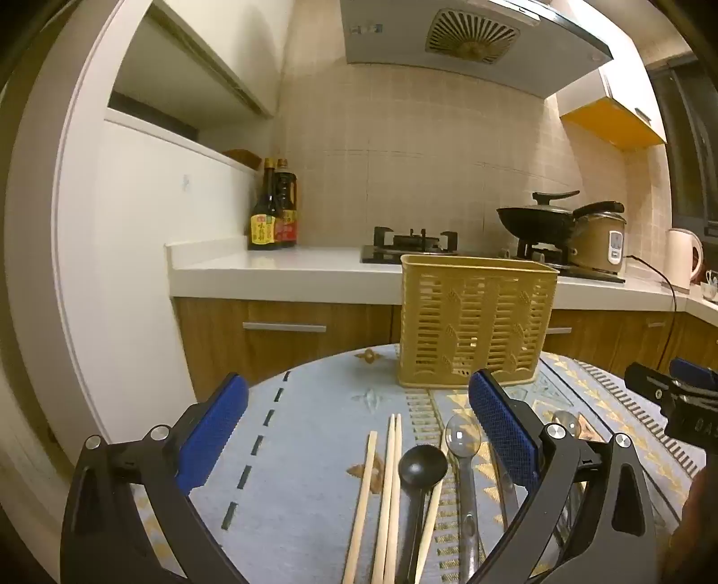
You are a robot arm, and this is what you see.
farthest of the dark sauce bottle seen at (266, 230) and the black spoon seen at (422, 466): the dark sauce bottle
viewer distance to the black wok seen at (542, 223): 61.4 cm
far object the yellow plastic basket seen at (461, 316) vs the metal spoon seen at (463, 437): the yellow plastic basket
